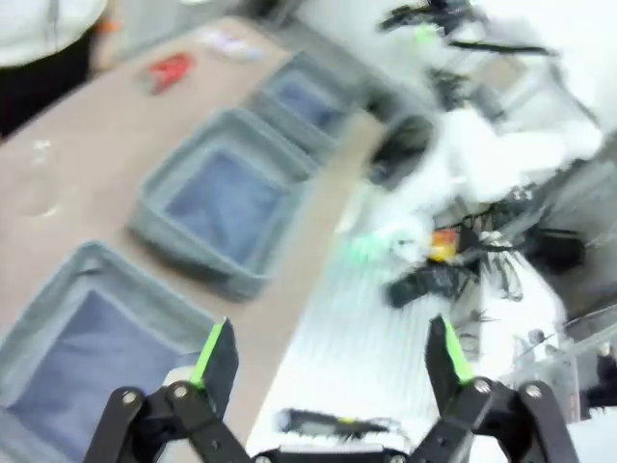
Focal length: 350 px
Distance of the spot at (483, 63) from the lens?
211.6 centimetres
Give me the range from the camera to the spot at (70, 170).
45.7 centimetres
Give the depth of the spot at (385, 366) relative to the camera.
78.8 centimetres
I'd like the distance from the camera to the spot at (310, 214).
68.7 centimetres
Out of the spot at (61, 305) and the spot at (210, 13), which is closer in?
the spot at (61, 305)
